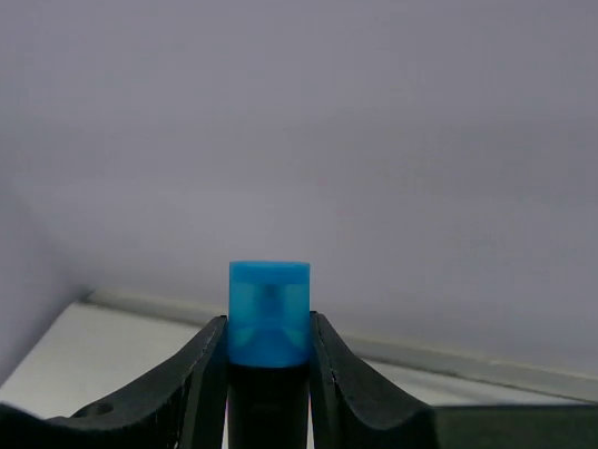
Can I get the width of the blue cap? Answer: approx. 0.022 m
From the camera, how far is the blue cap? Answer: approx. 0.120 m
